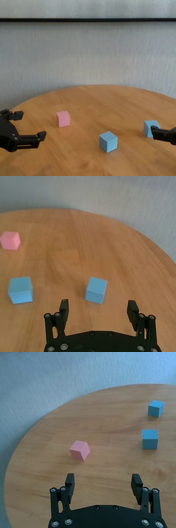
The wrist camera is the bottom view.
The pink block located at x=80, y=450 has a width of 4.6 centimeters.
